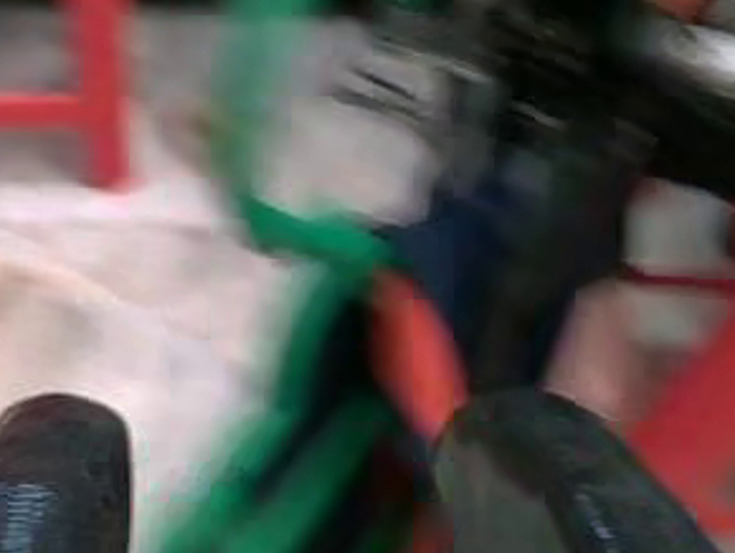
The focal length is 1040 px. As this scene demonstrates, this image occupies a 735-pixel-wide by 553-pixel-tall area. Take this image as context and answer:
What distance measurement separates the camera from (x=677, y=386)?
953 mm

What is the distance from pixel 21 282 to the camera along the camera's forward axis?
1.111m

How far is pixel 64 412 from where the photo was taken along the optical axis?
9.7 centimetres

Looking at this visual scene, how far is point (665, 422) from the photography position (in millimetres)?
961

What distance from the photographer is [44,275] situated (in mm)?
1130
